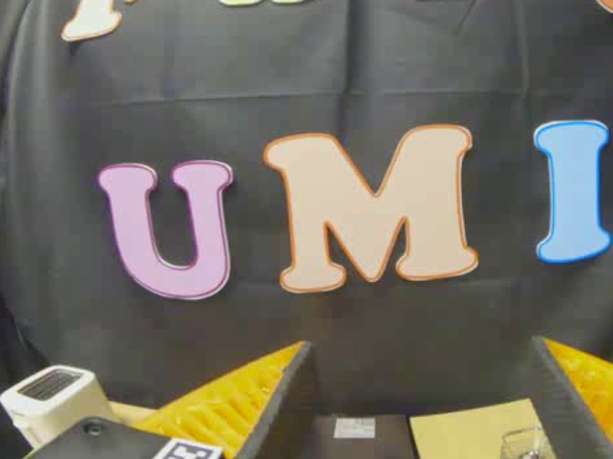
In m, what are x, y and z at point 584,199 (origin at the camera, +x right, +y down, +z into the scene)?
(0.520, -0.054, 0.688)

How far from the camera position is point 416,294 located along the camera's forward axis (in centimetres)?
75.7

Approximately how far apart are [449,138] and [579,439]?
0.70 meters

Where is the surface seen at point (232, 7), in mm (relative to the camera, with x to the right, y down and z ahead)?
(-177, -491, 746)

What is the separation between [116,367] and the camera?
34.67 inches

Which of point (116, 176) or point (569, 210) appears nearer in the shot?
point (569, 210)

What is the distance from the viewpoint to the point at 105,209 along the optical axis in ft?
2.74

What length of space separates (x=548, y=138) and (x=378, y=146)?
320 millimetres

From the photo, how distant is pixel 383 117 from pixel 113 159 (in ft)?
1.82

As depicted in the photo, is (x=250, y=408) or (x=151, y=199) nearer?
(x=250, y=408)

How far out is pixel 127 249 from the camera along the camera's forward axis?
2.752ft

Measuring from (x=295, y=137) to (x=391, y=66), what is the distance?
0.746ft

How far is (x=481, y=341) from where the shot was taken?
753 millimetres

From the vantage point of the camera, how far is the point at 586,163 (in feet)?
2.23

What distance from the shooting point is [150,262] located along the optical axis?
0.83 metres

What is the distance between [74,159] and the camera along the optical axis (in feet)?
2.74

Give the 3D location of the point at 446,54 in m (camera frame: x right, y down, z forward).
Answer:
(0.244, -0.367, 0.693)

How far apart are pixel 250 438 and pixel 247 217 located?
0.70m

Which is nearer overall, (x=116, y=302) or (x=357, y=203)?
(x=357, y=203)

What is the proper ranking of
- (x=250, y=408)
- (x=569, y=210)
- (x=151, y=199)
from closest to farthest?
(x=250, y=408) < (x=569, y=210) < (x=151, y=199)

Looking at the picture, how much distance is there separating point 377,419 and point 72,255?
2.390 ft

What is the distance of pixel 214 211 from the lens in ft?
2.60

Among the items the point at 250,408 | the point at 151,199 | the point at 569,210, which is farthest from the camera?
the point at 151,199
